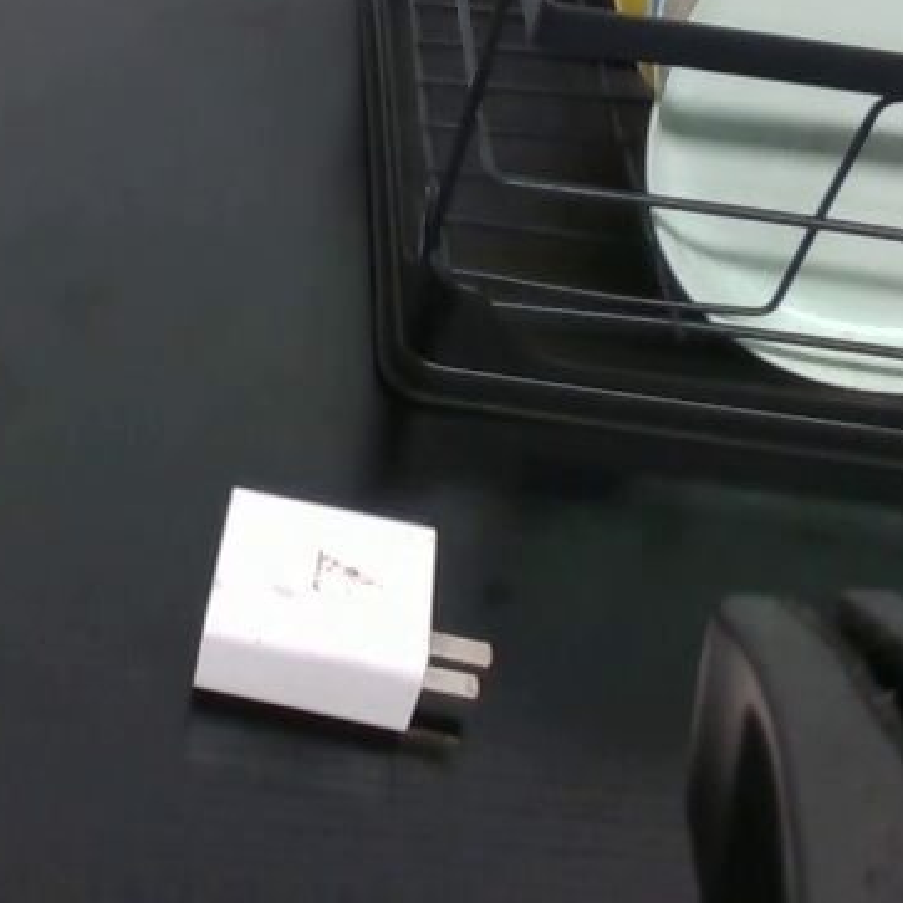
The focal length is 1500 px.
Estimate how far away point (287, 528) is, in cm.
37.5
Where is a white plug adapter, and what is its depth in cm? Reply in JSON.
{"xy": [319, 615], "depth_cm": 35.6}
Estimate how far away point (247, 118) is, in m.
0.583
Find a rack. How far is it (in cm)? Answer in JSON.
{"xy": [528, 294], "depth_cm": 49.5}
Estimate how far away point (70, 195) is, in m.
0.525
